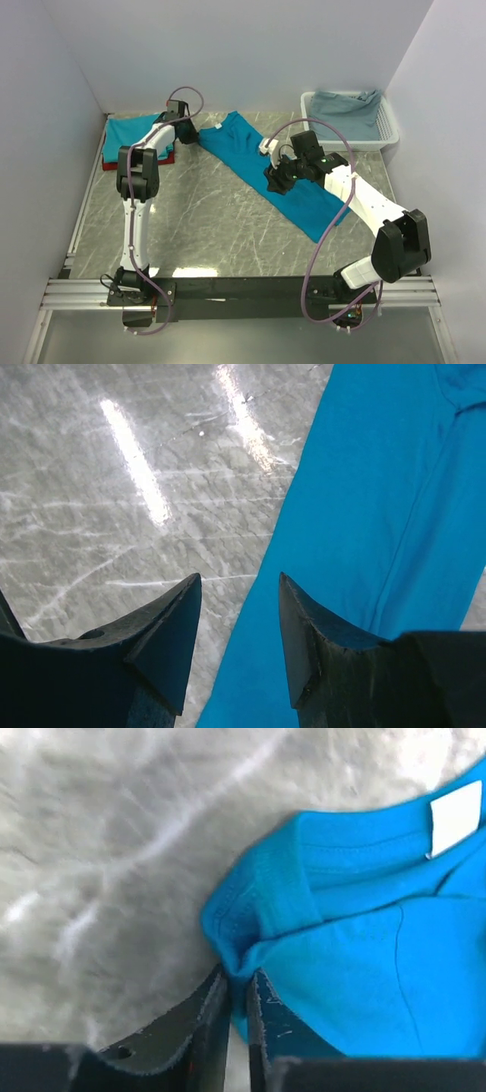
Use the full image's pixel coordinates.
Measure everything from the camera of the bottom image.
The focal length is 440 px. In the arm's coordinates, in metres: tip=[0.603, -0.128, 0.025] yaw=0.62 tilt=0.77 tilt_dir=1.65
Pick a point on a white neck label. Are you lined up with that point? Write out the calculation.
White neck label: pixel (455, 817)
Where the gripper would land if lowered vertically: (234, 971)
Gap right in the image ~ 0.096 m
Gap up in the image ~ 0.053 m
Image right, in the arm's axes = (cos(yaw), sin(yaw)) = (cos(0.62), sin(0.62)) = (0.814, 0.581)
Image up, in the arm's axes = (-sin(yaw), cos(yaw)) = (-0.581, 0.814)
Move = gap right * image right + gap up * image up = 0.096 * (0.814, 0.581) + 0.053 * (-0.581, 0.814) = (0.047, 0.099) m
Target = tip + move = (0.603, -0.128) + (0.047, 0.099) = (0.650, -0.029) m
Distance to move = sqrt(0.047**2 + 0.099**2) = 0.110 m
Lined up (within 0.02 m)? 0.110 >= 0.02, so no
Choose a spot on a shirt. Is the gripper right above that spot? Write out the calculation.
Shirt: pixel (435, 942)
Where the gripper would land if lowered vertically: (234, 971)
Gap right in the image ~ 0.092 m
Gap up in the image ~ 0.000 m
Image right, in the arm's axes = (cos(yaw), sin(yaw)) = (cos(0.62), sin(0.62)) = (0.814, 0.581)
Image up, in the arm's axes = (-sin(yaw), cos(yaw)) = (-0.581, 0.814)
Move = gap right * image right + gap up * image up = 0.092 * (0.814, 0.581) + 0.000 * (-0.581, 0.814) = (0.075, 0.053) m
Target = tip + move = (0.603, -0.128) + (0.075, 0.053) = (0.678, -0.075) m
Distance to move = sqrt(0.075**2 + 0.053**2) = 0.092 m
Lined up (within 0.02 m)? 0.092 >= 0.02, so no
